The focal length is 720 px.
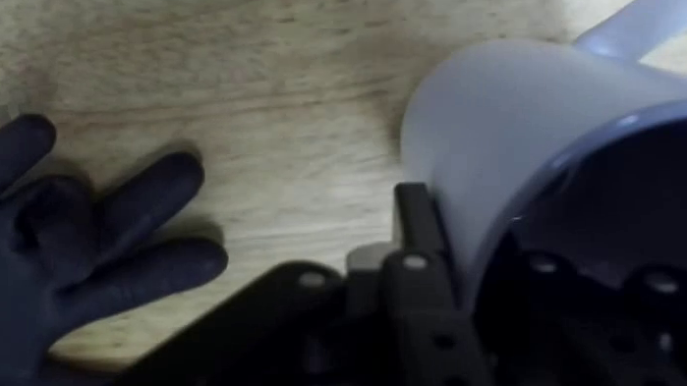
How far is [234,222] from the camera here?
277mm

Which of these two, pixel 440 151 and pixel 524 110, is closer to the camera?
pixel 524 110

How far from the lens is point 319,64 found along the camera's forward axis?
0.261m

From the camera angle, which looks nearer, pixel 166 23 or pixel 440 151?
pixel 440 151

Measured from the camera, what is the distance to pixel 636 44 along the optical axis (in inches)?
8.83

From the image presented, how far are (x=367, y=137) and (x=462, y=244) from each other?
0.131m

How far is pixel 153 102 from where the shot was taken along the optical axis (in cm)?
26.5

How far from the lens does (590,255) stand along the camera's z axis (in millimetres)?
239

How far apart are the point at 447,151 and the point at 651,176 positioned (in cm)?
7.9

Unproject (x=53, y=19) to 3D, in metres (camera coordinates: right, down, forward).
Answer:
(-0.106, -0.064, 0.257)

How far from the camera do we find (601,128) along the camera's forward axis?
4.94 inches

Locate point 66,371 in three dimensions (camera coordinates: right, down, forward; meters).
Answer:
(-0.111, 0.071, 0.288)

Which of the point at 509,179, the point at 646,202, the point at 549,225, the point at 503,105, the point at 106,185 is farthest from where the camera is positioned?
the point at 106,185

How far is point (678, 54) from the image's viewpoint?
25.7cm

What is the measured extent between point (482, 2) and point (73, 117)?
0.157 meters

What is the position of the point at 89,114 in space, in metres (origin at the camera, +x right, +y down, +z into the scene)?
(-0.096, -0.030, 0.266)

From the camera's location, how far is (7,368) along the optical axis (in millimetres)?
280

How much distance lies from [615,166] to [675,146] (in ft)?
0.100

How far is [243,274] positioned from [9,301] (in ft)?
0.288

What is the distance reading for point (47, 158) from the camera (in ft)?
0.889

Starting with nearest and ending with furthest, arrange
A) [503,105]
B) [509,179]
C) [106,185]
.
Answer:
[509,179], [503,105], [106,185]

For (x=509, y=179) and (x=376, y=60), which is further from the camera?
(x=376, y=60)

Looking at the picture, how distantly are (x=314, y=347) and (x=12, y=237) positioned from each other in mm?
183
